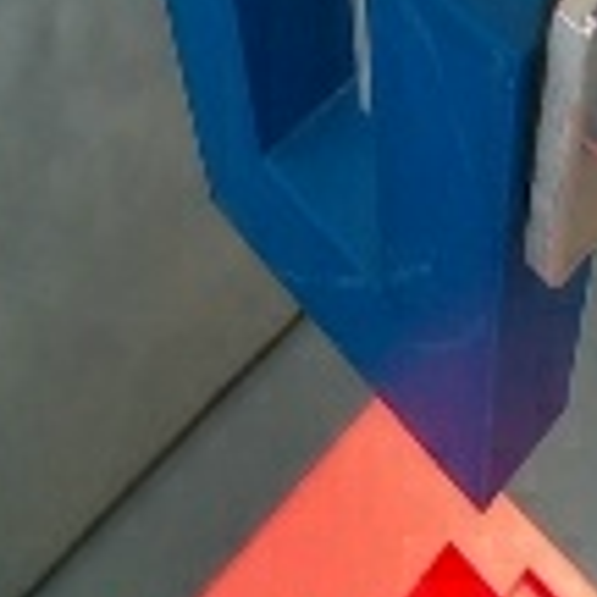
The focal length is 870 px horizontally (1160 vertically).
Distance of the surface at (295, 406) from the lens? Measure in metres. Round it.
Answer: That's 0.48 metres.
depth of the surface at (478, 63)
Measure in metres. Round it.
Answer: 0.12 metres from the camera.
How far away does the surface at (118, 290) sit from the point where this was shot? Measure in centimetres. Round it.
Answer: I'd say 46 centimetres.
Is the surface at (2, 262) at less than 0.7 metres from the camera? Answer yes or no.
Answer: Yes
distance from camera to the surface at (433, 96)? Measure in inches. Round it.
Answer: Somewhere near 5 inches.
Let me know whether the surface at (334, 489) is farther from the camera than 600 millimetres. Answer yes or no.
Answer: No
